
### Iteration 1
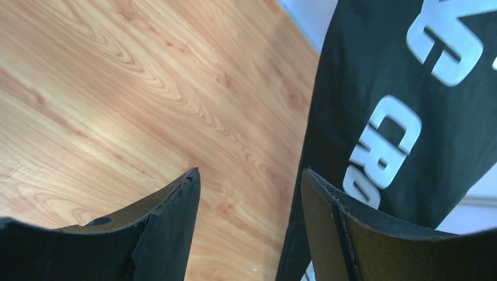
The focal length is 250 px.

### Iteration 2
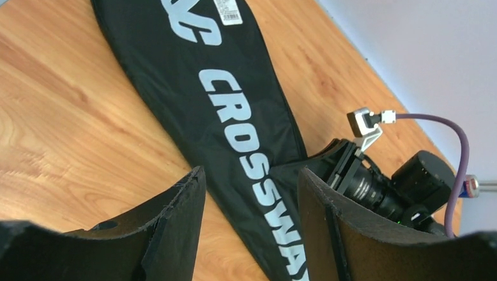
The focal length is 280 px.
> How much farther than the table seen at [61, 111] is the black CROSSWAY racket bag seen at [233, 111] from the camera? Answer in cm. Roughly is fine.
8cm.
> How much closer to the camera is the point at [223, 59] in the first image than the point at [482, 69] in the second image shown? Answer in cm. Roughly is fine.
12cm.
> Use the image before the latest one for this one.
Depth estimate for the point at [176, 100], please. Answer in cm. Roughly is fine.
40cm.
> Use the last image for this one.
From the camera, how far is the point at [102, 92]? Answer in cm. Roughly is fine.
34cm.
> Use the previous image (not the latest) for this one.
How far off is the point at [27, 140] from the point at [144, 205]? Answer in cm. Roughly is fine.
30cm.
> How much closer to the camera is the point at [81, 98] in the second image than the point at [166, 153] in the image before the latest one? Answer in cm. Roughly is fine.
6cm.
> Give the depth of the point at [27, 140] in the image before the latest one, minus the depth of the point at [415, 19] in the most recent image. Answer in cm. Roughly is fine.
-26cm.
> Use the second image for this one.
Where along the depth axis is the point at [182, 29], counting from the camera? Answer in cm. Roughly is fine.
38cm.
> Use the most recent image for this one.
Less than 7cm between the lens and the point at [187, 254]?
No.
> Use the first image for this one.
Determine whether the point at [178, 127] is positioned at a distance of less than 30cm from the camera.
No.
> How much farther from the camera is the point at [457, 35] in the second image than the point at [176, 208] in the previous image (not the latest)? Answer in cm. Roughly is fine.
44cm.
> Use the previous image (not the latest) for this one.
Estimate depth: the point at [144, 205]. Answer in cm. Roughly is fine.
9cm.
